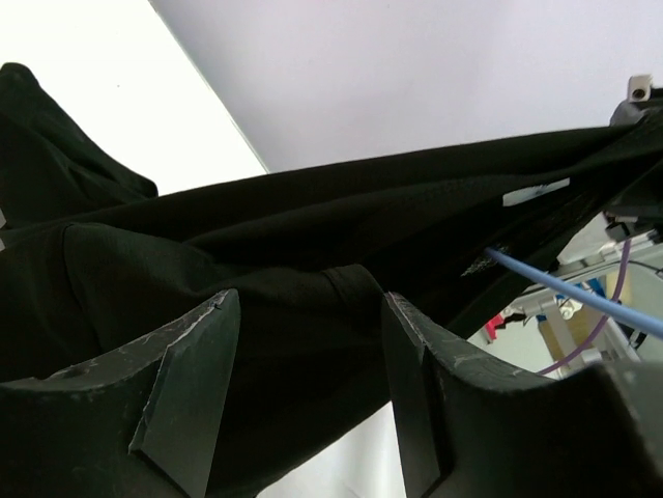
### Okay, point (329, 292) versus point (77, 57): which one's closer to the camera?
point (329, 292)

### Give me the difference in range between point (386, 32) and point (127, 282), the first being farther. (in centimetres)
46.3 cm

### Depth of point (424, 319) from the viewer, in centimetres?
11.0 cm

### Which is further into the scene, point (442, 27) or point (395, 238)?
point (442, 27)

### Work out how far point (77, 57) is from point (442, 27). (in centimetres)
50.0 cm

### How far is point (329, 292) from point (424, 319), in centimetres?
4.9 cm

